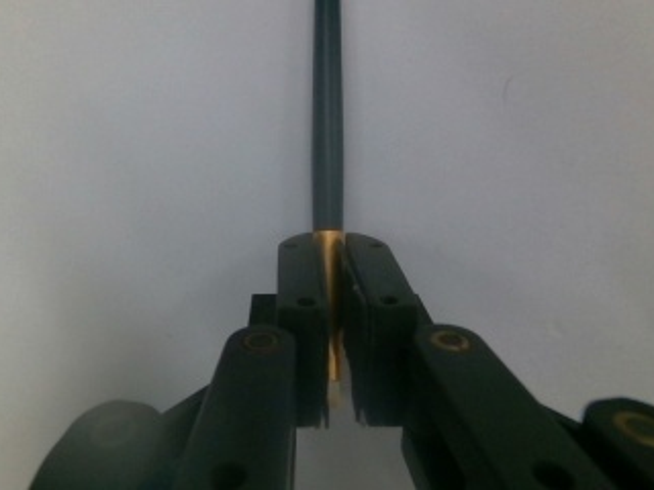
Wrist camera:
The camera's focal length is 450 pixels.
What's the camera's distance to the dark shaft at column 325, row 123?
11.4cm
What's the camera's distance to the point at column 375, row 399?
7.5cm
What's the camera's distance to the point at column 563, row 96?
11.6cm
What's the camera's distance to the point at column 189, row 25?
11.7cm
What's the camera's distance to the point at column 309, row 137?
11.5cm
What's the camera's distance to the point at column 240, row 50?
11.6cm
